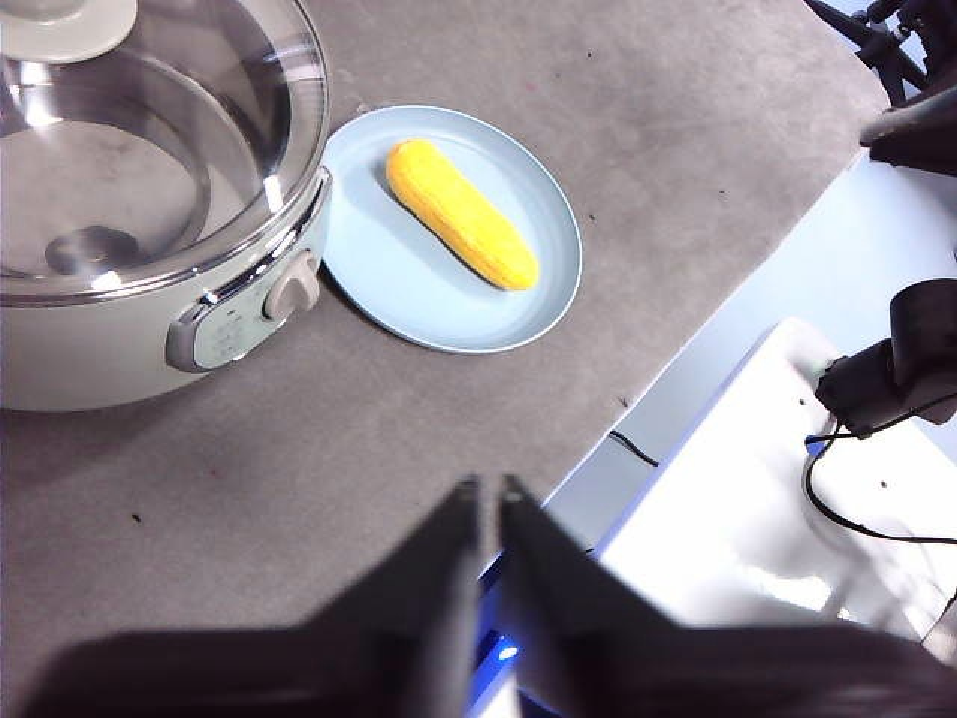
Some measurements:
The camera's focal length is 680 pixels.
Looking at a see-through print of this image from the printed side, is the corn to the left or right of the lid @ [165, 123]?
Answer:
Right.
To move the lid onto the spot of the corn by the shortest path, which way does it go in the image, right or left?
Answer:
Right.
